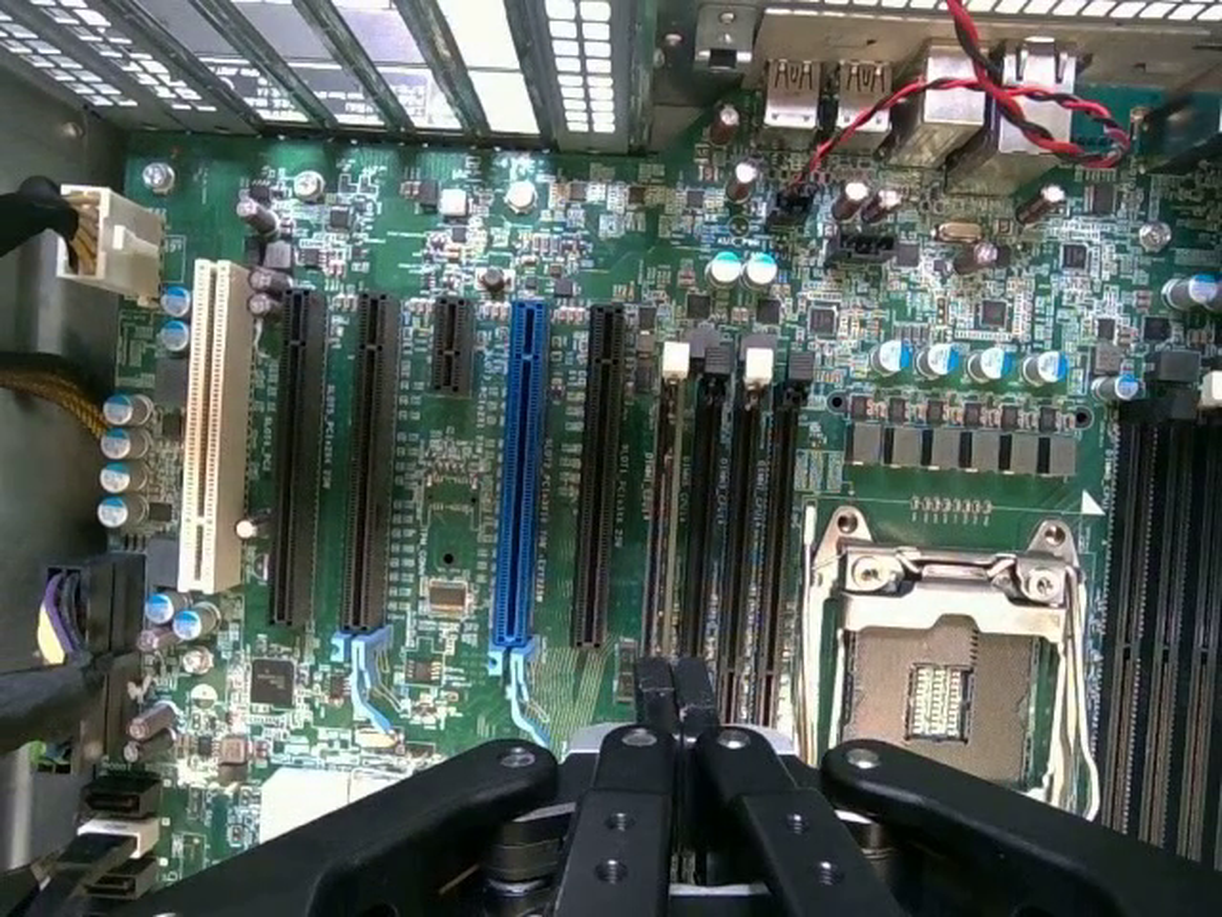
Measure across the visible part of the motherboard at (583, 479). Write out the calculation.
True size ≈ 27.1 cm
Edges: (108, 510), (1117, 446)
Size in pixels = √((1117 - 108)² + (510 - 446)²) = 1011 px
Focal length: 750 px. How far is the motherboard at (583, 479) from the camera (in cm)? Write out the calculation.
Depth = focal length · true size / size in pixels = 750 · 27.1 / 1011 = 20.1 cm
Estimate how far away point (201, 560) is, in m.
0.19
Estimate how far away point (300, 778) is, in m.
0.20
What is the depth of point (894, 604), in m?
0.20
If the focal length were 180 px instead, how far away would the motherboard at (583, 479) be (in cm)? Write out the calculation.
Depth = focal length · true size / size in pixels = 180 · 27.1 / 1011 = 4.8 cm
